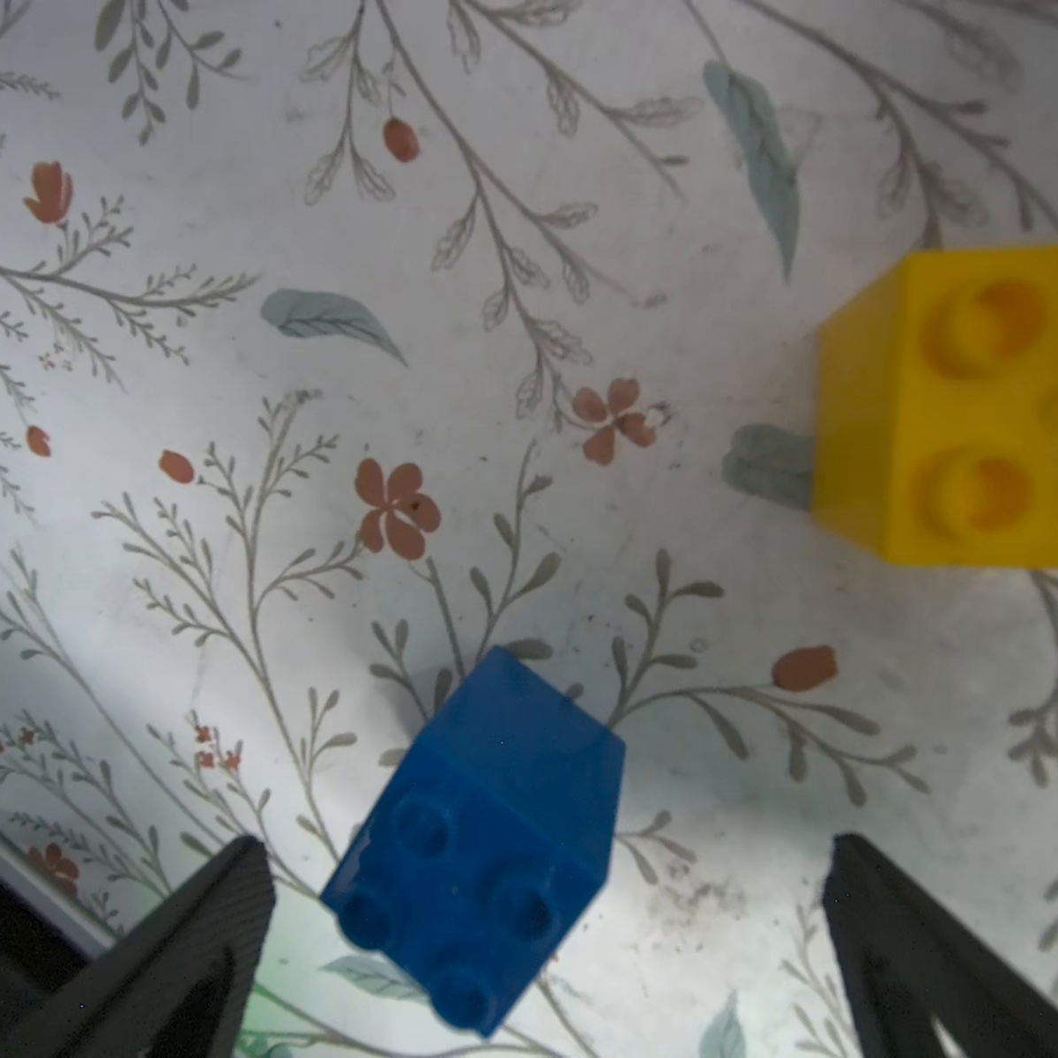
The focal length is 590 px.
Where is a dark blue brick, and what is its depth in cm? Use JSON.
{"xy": [485, 825], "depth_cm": 8.2}
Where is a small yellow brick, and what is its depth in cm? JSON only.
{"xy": [1034, 404], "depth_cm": 6.5}
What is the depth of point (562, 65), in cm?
10.3
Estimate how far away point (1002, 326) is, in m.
0.065
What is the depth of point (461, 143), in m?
0.108
